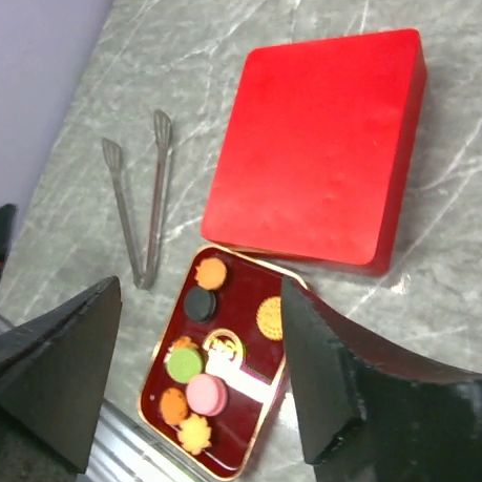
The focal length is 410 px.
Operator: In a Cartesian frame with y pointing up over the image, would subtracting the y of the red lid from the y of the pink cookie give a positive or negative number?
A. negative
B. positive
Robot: A.
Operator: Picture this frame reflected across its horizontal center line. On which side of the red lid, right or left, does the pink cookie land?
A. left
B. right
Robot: A.
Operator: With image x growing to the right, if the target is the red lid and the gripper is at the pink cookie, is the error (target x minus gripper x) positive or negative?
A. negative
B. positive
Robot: B.
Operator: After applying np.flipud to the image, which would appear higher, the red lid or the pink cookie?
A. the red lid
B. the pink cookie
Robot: B.
